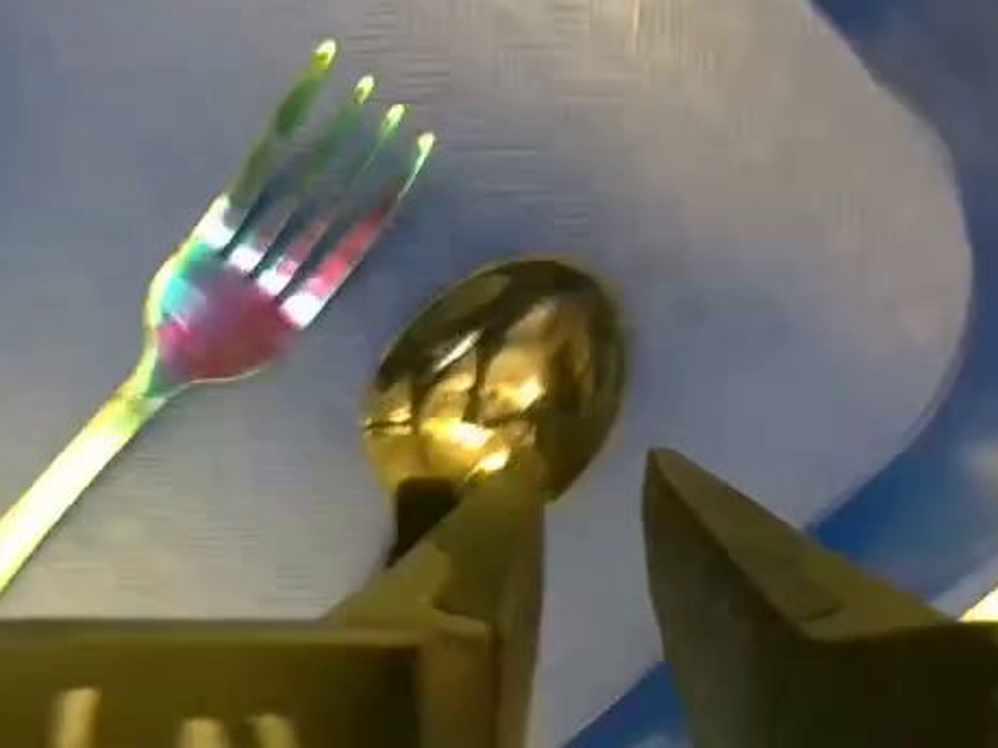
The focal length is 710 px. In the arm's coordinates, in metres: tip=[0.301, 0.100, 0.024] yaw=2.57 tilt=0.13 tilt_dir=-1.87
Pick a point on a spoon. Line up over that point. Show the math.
Spoon: pixel (488, 379)
Where the gripper would land: (585, 433)
Offset right in the image: about -0.018 m
Offset up in the image: about 0.011 m
Image right, in the arm's axes = (cos(yaw), sin(yaw)) = (cos(2.57), sin(2.57)) = (-0.841, 0.541)
Image up, in the arm's axes = (-sin(yaw), cos(yaw)) = (-0.541, -0.841)
Move = offset right * image right + offset up * image up = -0.018 * (-0.841, 0.541) + 0.011 * (-0.541, -0.841) = (0.009, -0.019) m
New position = tip + move = (0.301, 0.100) + (0.009, -0.019) = (0.310, 0.081) m
Length of the move = sqrt(0.009^2 + (-0.019)^2) = 0.021 m
Lined up before moving (within 0.02 m)? 0.021 >= 0.02, so no
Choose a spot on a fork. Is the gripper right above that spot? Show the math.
Fork: pixel (259, 248)
Where the gripper would land: (585, 433)
Offset right in the image: about -0.062 m
Offset up in the image: about 0.033 m
Image right, in the arm's axes = (cos(yaw), sin(yaw)) = (cos(2.57), sin(2.57)) = (-0.841, 0.541)
Image up, in the arm's axes = (-sin(yaw), cos(yaw)) = (-0.541, -0.841)
Move = offset right * image right + offset up * image up = -0.062 * (-0.841, 0.541) + 0.033 * (-0.541, -0.841) = (0.034, -0.061) m
New position = tip + move = (0.301, 0.100) + (0.034, -0.061) = (0.335, 0.039) m
Length of the move = sqrt(0.034^2 + (-0.061)^2) = 0.070 m
Lined up (within 0.02 m)? 0.070 >= 0.02, so no
